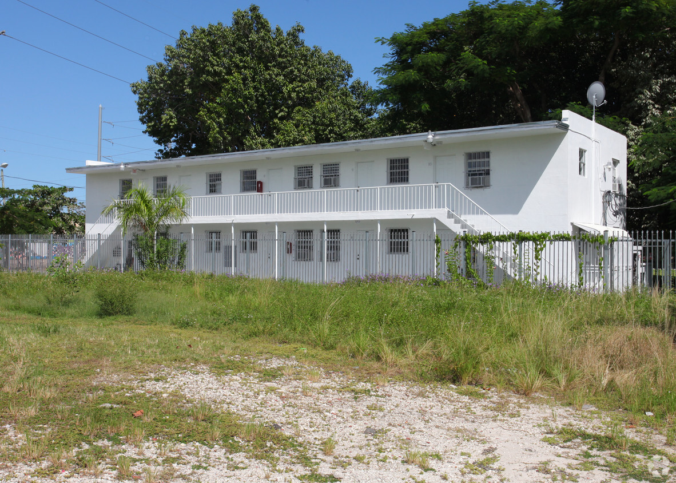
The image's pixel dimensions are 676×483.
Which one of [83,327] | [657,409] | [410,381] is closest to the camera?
[657,409]

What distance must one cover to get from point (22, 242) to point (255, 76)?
16427mm

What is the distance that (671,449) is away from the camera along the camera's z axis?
527 cm

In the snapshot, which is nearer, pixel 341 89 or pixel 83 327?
pixel 83 327

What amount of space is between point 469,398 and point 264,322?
204 inches

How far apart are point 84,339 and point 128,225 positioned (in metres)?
14.7

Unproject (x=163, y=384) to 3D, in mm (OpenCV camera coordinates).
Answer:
(-2102, 1717, 7156)

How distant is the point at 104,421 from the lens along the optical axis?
556 centimetres

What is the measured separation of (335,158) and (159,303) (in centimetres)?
1166

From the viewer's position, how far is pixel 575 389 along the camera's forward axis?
7.12 meters

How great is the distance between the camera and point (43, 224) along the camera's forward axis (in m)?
30.3

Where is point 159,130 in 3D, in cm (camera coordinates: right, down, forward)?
(-1200, -747, 3994)

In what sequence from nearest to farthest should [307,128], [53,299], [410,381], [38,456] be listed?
[38,456], [410,381], [53,299], [307,128]

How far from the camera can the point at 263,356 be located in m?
9.04

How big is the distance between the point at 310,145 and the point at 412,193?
484 centimetres

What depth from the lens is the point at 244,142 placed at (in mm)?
35125

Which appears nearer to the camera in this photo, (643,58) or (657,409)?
(657,409)

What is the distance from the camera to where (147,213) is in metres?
23.3

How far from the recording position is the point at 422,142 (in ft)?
70.7

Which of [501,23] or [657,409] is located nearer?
[657,409]

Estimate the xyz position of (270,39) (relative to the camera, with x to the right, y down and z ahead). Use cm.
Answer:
(-416, -1240, 3650)

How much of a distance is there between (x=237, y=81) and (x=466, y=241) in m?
21.5

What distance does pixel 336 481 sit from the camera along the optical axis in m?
4.51
